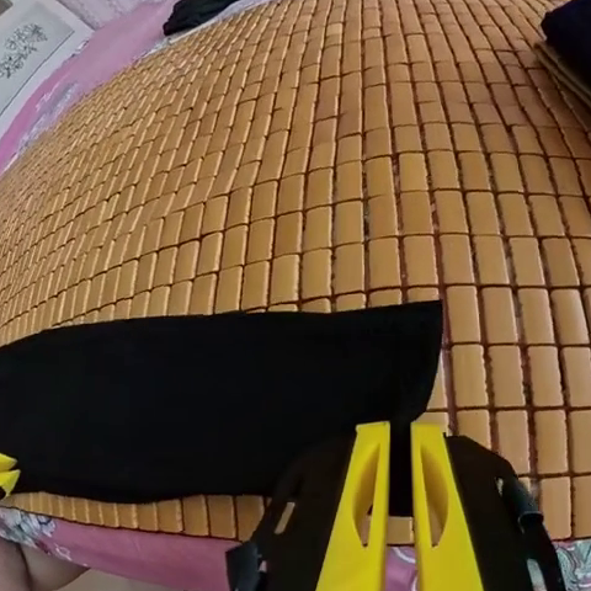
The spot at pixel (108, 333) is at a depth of 286 millimetres.
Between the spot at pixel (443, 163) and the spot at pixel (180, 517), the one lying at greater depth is the spot at pixel (443, 163).
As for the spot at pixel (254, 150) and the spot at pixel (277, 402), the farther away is the spot at pixel (254, 150).
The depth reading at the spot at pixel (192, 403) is 225 millimetres.
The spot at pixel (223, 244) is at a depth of 288 millimetres.
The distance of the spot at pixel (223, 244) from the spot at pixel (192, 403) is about 126 millimetres.
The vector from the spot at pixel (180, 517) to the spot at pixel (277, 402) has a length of 109 millimetres.
